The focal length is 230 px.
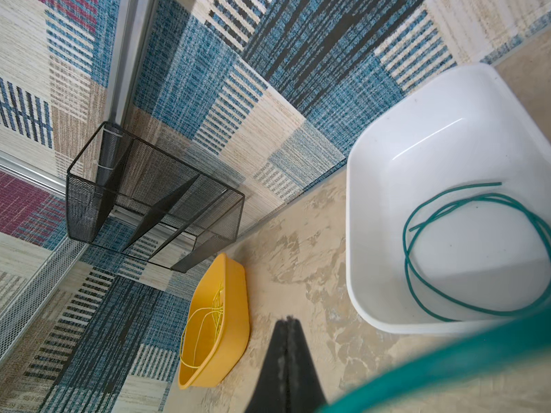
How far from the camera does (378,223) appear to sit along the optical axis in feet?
0.93

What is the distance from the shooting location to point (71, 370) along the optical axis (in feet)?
1.96

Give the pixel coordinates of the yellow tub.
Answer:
(236, 322)

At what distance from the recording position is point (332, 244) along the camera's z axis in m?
0.36

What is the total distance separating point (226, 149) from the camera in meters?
0.52

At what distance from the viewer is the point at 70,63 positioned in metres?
0.42

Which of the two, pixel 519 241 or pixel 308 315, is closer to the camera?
pixel 519 241

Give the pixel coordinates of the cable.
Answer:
(497, 345)

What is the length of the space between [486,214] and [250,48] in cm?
36.3

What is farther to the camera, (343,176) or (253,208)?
(253,208)

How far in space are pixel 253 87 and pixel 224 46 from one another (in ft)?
0.23

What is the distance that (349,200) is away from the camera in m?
0.28

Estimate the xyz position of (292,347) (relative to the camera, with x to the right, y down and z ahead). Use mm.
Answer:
(6, 43, 77)

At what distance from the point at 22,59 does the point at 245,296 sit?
568mm

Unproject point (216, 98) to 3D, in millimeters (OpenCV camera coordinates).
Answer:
(-106, -185, 430)

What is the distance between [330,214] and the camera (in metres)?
0.41

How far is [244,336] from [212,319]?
0.522 ft

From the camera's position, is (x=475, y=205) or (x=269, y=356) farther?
(x=475, y=205)

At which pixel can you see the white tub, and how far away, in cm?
(425, 136), 29.2 cm

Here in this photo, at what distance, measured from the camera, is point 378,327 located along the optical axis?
179 mm
